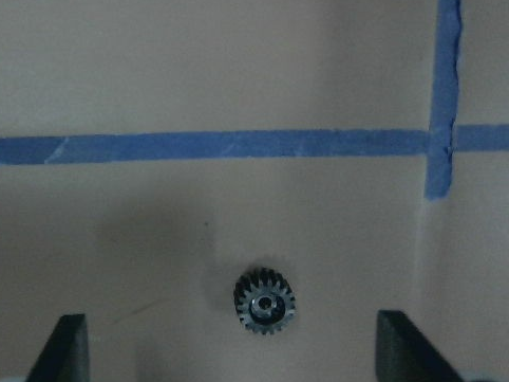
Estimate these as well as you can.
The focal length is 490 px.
[INFO] sensor-to-gear at (264, 295) distance: 18 centimeters.
[INFO] gripper opening for the gear at (264, 295): 2 centimeters.
